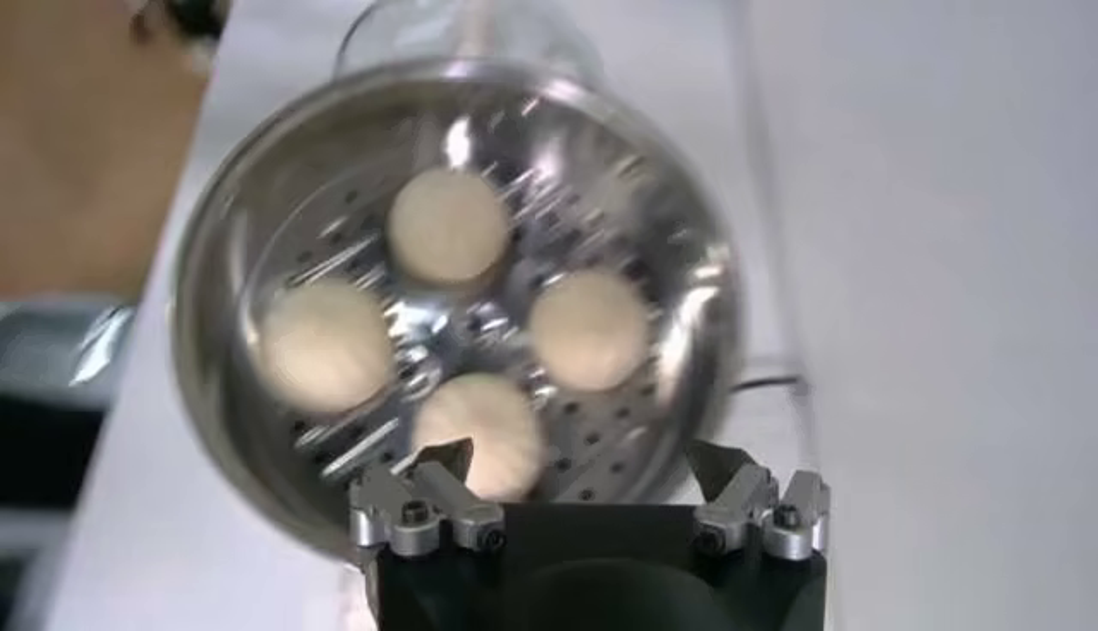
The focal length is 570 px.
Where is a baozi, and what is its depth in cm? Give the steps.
Pixel: (450, 225)
Endpoints: (388, 226), (510, 226)
Apparent span = 510 - 388 = 122 px
Real span ≈ 7.8 cm
Distance from the camera = focal length × real span / apparent span = 570 × 7.8 / 122 = 36.4 cm
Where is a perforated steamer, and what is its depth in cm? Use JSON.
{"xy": [213, 300], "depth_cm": 30.8}
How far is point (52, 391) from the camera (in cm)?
93.6
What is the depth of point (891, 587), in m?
0.482
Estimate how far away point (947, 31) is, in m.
0.792
